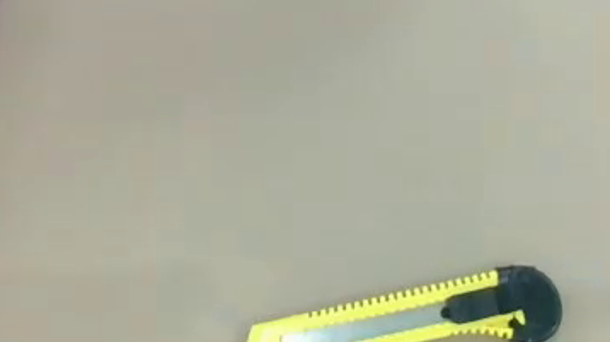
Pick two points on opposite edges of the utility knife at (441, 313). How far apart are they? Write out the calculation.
Physical span: about 14.6 cm
Edges: (247, 335), (560, 301)
Apparent span = sqrt((560 - 247)^2 + (335 - 301)^2) = 315 px
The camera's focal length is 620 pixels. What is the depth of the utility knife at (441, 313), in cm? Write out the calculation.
Distance = focal length * physical span / apparent span = 620 * 14.6 / 315 = 28.7 cm
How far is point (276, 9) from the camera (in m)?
0.305
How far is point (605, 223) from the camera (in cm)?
29.2
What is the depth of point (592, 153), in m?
0.296
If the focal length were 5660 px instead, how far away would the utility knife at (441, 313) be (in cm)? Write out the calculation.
Distance = focal length * physical span / apparent span = 5660 * 14.6 / 315 = 262.3 cm
